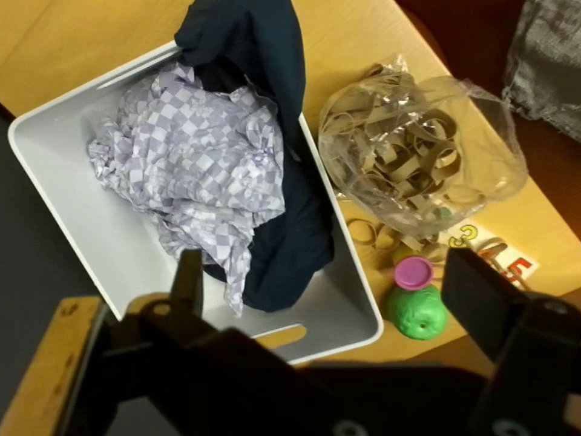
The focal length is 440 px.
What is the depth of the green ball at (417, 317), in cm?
58.4
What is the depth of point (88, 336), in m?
0.100
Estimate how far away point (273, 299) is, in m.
0.547
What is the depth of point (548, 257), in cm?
61.4
